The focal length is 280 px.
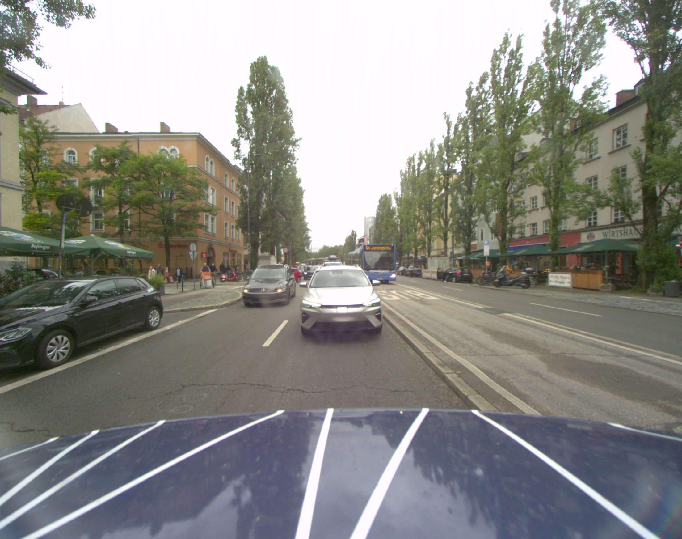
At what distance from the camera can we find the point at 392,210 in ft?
259

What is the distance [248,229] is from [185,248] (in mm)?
7616

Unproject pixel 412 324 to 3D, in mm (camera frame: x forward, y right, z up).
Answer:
(7234, 1795, -1390)

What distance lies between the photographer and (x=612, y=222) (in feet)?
77.1

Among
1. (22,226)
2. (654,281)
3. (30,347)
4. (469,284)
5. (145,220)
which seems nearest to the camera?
(30,347)

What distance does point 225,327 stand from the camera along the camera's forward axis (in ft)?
26.0

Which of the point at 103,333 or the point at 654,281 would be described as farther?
the point at 654,281

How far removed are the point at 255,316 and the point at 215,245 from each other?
102ft

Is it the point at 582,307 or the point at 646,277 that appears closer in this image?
the point at 582,307

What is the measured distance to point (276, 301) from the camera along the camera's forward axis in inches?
415

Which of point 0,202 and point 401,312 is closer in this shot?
point 401,312

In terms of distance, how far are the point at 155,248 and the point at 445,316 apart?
34570mm

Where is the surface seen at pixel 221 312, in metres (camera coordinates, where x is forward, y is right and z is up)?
(10.26, -4.47, -1.61)

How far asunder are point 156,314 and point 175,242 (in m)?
29.2

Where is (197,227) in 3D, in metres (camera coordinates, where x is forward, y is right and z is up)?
(30.40, -15.94, 4.59)

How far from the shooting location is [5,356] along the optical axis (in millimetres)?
3788

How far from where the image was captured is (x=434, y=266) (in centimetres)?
3224

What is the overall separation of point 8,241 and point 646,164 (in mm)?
27113

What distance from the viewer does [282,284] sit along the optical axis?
11.2m

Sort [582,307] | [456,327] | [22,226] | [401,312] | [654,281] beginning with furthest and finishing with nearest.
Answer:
1. [654,281]
2. [22,226]
3. [582,307]
4. [401,312]
5. [456,327]

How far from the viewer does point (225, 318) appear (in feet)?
30.1

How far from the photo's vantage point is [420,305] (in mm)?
10421

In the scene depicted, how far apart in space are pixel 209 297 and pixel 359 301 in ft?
36.7
